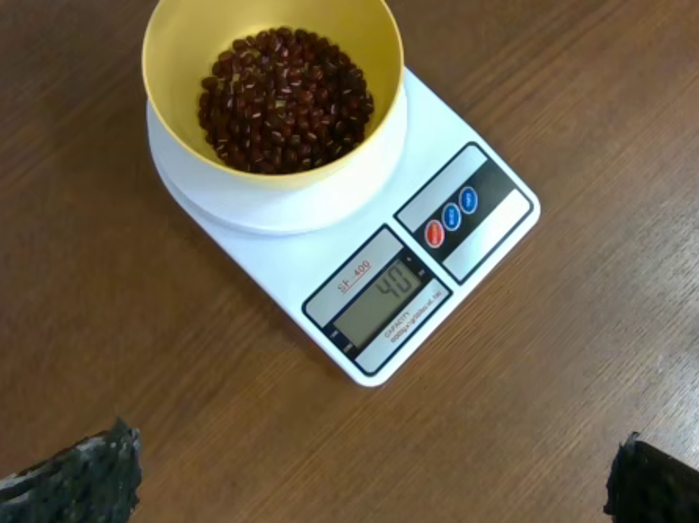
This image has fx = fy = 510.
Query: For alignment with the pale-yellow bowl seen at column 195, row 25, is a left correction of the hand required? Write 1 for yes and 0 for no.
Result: 1
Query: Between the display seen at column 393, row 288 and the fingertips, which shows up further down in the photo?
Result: the fingertips
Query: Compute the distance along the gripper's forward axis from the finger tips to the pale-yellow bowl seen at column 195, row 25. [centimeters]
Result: 21.4 centimetres
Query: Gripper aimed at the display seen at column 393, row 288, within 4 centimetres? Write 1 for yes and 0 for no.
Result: 0
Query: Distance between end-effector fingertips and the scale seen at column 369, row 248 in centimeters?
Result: 19.9 centimetres
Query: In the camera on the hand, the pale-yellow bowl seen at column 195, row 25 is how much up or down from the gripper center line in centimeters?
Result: up: 7.7 centimetres
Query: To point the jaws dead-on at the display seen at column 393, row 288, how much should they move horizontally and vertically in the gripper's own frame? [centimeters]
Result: right: 0.6 centimetres and down: 5.6 centimetres
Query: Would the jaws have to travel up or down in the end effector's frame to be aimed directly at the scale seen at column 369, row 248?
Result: down
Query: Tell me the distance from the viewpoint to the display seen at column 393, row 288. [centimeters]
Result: 28.7 centimetres
